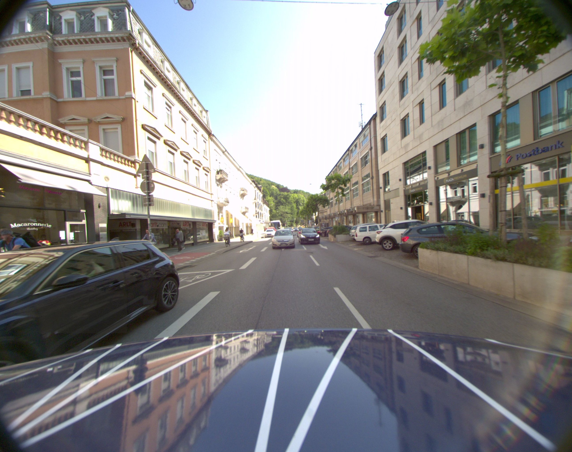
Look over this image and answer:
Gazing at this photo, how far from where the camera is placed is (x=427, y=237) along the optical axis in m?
8.16

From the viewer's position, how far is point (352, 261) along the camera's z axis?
955 cm

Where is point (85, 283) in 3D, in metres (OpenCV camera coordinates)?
(-2.75, 0.75, 2.74)

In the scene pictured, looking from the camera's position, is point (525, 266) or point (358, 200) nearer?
point (525, 266)

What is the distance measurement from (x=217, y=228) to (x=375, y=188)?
23.6 metres

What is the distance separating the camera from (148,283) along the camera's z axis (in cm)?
360

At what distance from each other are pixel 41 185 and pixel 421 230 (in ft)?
50.3

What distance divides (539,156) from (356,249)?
34.5 ft

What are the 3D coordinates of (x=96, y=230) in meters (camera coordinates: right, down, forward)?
(-9.98, 0.14, 10.51)

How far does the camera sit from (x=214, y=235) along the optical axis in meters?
26.6

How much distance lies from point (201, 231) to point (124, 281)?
21.0 meters

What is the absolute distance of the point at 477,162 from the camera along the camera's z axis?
14127 mm

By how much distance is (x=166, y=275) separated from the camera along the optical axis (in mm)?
4157

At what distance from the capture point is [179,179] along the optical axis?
18967 mm

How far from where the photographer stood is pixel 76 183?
383 inches

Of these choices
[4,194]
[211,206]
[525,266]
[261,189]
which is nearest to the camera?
[525,266]

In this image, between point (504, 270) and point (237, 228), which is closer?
point (504, 270)

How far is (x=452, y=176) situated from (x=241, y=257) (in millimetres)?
17714

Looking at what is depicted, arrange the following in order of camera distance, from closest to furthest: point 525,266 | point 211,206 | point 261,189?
point 525,266 < point 211,206 < point 261,189

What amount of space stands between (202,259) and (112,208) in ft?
18.8

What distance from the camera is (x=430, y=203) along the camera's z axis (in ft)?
61.6

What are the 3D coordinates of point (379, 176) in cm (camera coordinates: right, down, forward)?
(1344, -756, 2916)

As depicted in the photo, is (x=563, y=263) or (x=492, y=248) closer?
(x=563, y=263)
